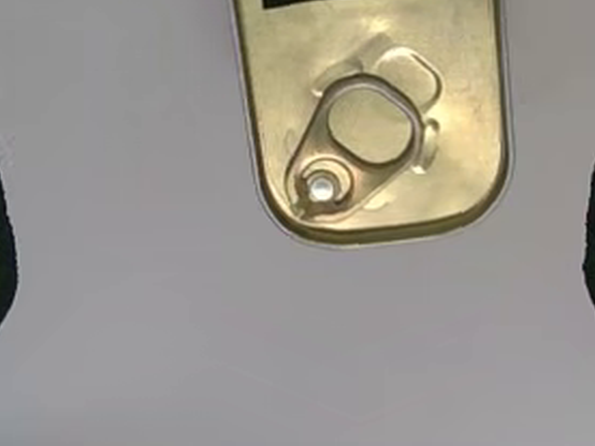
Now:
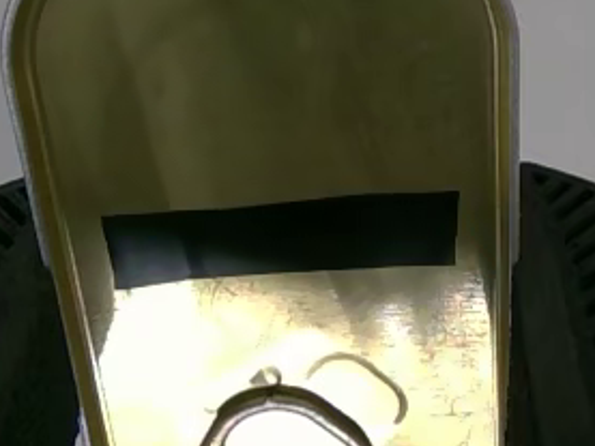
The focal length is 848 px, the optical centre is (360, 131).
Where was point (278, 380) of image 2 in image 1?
moved
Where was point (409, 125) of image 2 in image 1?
moved
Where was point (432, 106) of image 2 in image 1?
moved
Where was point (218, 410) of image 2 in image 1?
moved
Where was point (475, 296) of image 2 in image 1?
moved
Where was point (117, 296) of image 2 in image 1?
moved
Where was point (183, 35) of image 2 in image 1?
moved
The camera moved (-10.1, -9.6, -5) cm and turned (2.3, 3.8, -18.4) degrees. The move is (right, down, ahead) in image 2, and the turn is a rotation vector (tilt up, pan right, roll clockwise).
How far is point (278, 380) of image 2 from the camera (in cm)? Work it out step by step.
Same point in image 1: it moved, so can't triangulate
Depth ≈ 10.4 cm
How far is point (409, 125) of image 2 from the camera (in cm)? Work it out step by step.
Same point in image 1: it moved, so can't triangulate
Depth ≈ 9.7 cm
